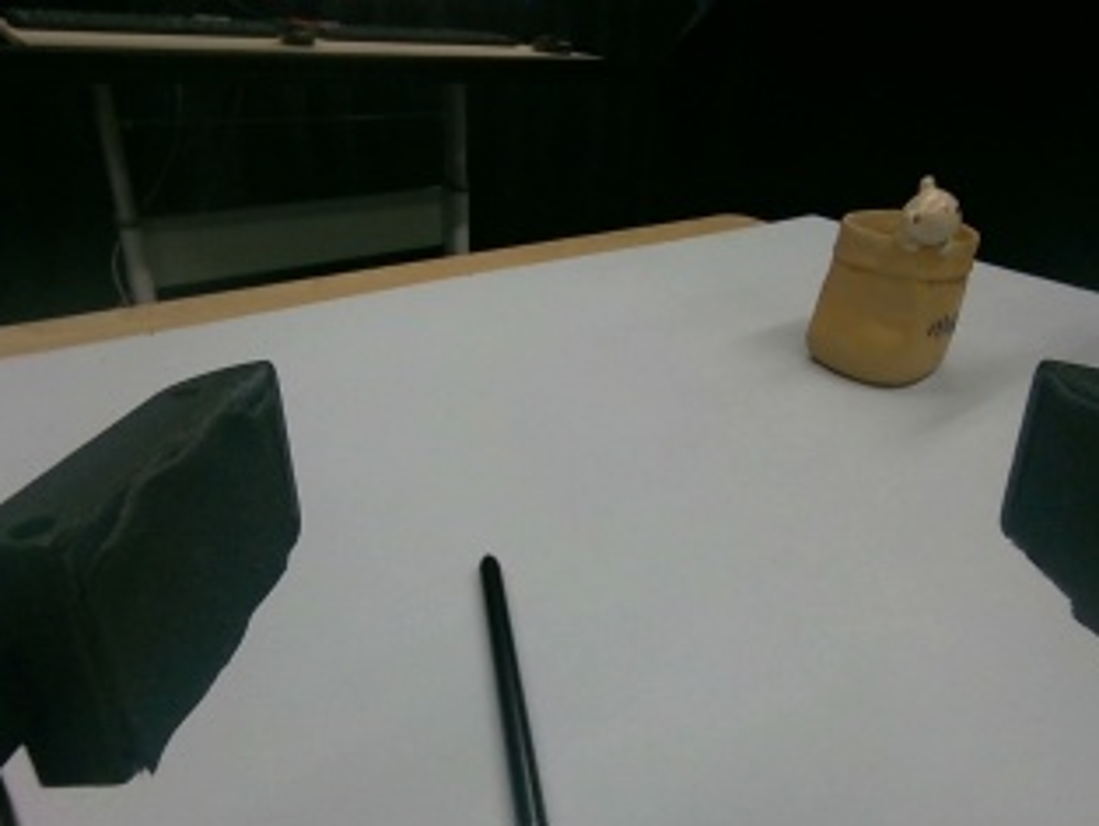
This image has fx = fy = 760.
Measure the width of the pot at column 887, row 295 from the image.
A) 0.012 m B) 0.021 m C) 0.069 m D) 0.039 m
C)
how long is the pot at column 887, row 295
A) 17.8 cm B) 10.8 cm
B)
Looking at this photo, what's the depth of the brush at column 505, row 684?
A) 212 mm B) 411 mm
A)
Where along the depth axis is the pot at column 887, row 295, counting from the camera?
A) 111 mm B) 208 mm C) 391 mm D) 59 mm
C)
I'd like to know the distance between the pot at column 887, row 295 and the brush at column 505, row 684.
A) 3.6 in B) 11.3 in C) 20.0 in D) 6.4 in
B)
